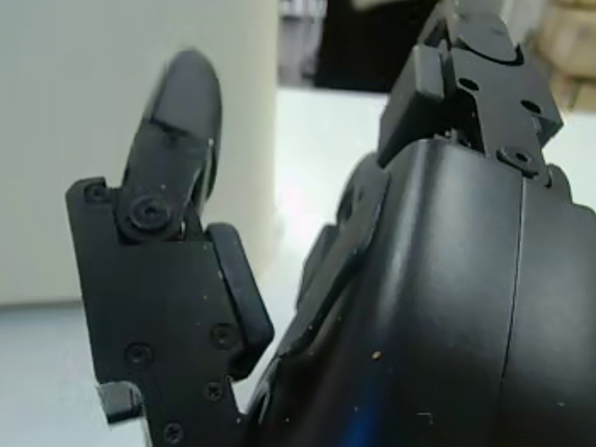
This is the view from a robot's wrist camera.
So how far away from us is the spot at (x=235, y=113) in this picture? I'd say 0.22 metres.
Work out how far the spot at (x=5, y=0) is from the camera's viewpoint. About 0.18 metres from the camera.
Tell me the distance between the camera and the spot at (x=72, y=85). Around 0.20 metres.
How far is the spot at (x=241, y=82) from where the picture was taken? The camera is 0.21 metres from the spot at (x=241, y=82).
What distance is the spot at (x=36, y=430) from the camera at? The depth is 0.20 metres.
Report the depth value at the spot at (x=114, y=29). It's about 0.19 metres away.
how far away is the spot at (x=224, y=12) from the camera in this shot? It's 0.20 metres away.
